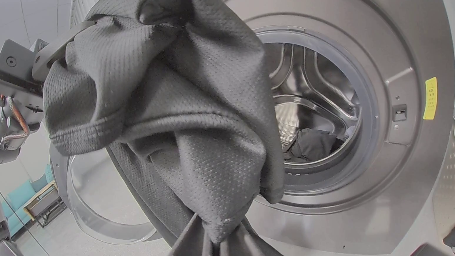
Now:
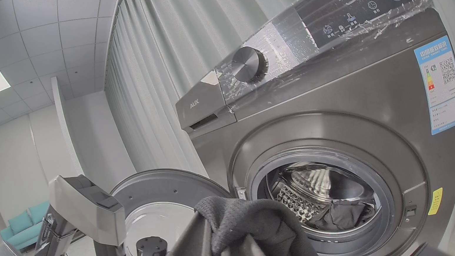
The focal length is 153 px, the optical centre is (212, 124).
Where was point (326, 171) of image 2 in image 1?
[292, 107]
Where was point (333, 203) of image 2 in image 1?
[300, 131]
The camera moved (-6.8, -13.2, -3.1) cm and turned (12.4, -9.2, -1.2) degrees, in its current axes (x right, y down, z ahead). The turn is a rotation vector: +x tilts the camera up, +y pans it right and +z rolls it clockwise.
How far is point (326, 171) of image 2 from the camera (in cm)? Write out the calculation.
In image 1: (292, 107)
Lens distortion: too large to triangulate
Depth by eye ≈ 47.2 cm
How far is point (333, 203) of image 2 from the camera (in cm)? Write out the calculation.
In image 1: (300, 131)
Lens distortion: too large to triangulate
Depth by eye ≈ 34.3 cm
